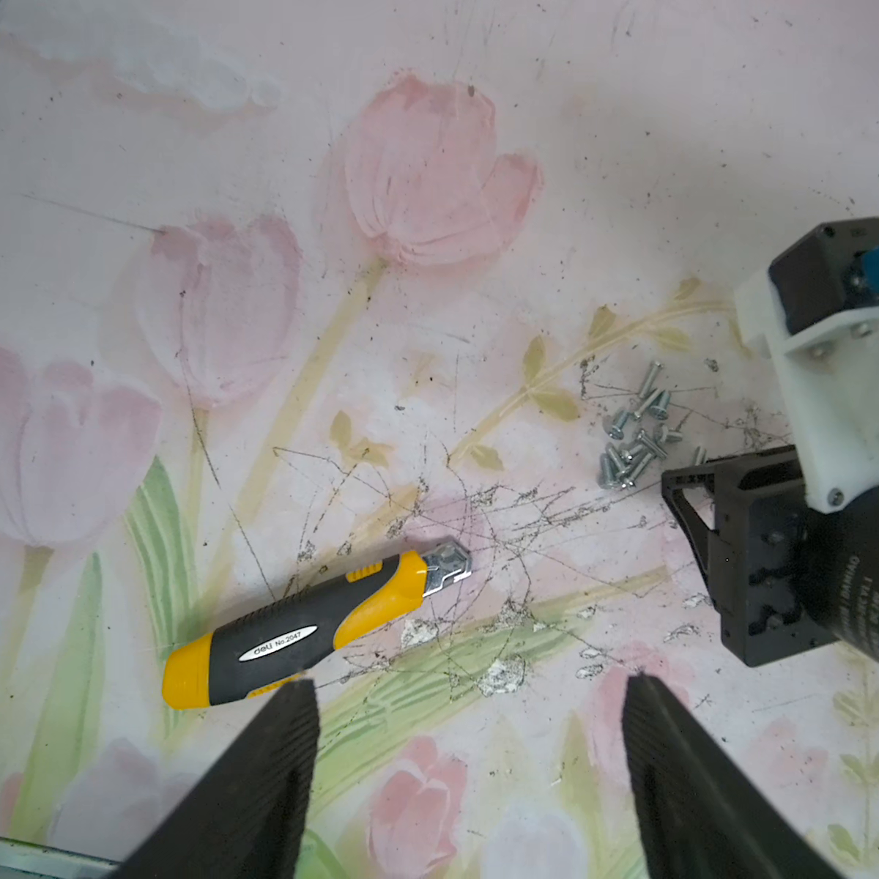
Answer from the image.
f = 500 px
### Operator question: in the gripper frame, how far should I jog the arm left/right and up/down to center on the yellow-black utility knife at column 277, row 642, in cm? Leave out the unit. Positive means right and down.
(-9.5, 10.8)

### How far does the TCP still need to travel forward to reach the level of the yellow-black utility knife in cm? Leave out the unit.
11.0

